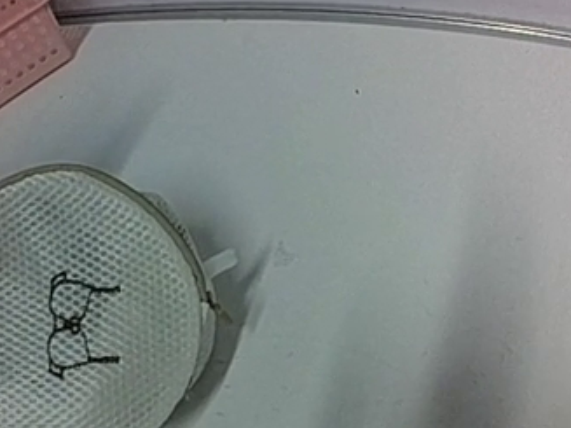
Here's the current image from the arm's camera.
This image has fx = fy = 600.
Q1. The surface at [379, 227] or the surface at [37, 296]: which one is farther away from the camera?
A) the surface at [379, 227]
B) the surface at [37, 296]
A1. A)

Q2. Depth of the surface at [306, 254] from the viewer?
A) 0.256m
B) 0.410m
A2. B)

Q3. From the camera, how far is the surface at [171, 317]?
A) 0.309m
B) 0.732m
C) 0.200m
D) 0.476m
A3. A)

Q4. Say the depth of the surface at [0, 350].
A) 0.086m
B) 0.189m
C) 0.281m
D) 0.128m
A4. C)

